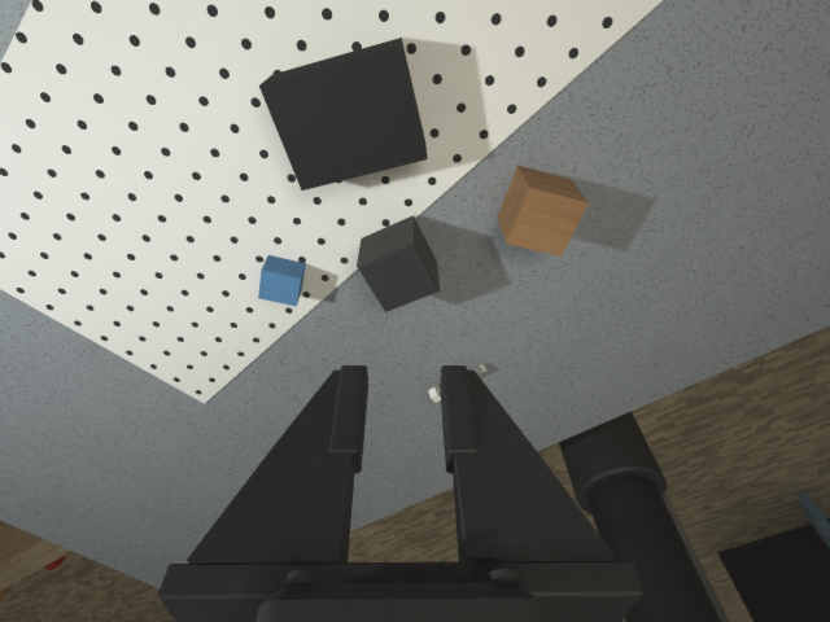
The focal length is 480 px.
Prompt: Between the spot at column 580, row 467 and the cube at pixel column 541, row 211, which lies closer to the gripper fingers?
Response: Looks like the cube at pixel column 541, row 211.

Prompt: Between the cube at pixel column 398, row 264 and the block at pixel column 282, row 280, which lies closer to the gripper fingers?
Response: Looks like the cube.

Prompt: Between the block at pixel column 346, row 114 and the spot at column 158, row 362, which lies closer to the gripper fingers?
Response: Looks like the block at pixel column 346, row 114.

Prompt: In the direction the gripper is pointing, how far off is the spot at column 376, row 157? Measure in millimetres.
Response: The spot at column 376, row 157: 170 mm.

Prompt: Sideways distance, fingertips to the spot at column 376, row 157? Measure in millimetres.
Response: 16 mm left.

